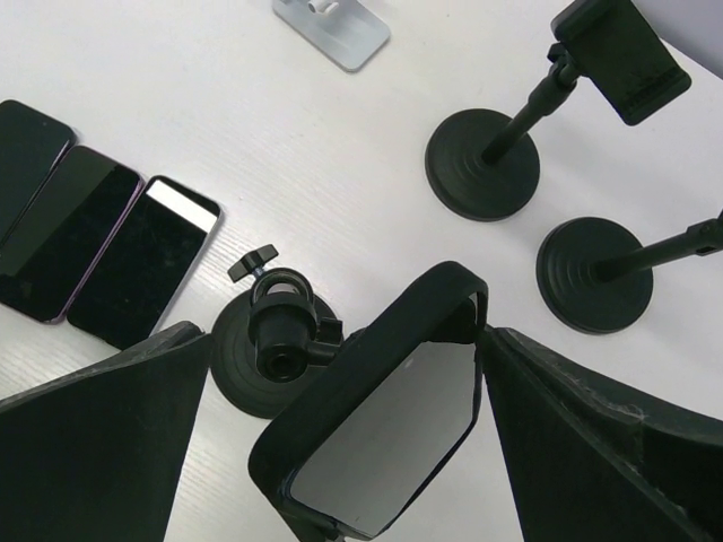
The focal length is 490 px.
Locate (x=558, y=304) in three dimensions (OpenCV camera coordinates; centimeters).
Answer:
(18.0, 3.0, 44.7)

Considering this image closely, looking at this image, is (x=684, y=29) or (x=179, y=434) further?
(x=684, y=29)

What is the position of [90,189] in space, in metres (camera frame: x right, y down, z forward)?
(-0.230, -0.070, 0.407)

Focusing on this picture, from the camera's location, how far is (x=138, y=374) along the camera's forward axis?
99 mm

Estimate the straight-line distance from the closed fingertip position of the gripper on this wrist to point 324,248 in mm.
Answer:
291

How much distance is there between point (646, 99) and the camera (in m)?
0.27

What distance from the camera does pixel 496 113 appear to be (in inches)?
18.70

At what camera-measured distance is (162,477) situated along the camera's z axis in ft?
0.37

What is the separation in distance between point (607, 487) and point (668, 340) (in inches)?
18.48

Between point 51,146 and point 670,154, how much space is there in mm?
600

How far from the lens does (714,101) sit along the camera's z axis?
0.54m

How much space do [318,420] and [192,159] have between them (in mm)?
369

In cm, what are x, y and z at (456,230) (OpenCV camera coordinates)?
(8.9, -3.8, 46.0)

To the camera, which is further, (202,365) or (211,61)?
(211,61)

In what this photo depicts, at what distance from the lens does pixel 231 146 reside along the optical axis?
0.44 m

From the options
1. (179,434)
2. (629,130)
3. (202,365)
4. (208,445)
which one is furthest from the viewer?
(629,130)

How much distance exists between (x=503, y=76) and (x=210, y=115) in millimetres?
296

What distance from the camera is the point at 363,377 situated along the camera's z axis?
0.402ft

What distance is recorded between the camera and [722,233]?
323 mm

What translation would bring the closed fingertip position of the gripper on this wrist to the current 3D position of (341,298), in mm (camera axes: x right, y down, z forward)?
(-12, 7, 281)

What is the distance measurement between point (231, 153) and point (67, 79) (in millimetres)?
162

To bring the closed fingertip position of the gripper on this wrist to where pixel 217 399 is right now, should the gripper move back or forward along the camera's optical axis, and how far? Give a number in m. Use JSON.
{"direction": "forward", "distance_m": 0.249}

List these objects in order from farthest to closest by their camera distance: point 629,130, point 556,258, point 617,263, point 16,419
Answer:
point 629,130, point 556,258, point 617,263, point 16,419

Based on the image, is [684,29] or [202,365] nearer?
[202,365]

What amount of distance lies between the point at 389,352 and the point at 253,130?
0.37 metres

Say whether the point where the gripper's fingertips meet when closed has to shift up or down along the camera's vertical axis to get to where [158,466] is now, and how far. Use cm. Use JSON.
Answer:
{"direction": "down", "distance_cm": 2.7}

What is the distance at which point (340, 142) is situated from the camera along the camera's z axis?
45.9 centimetres
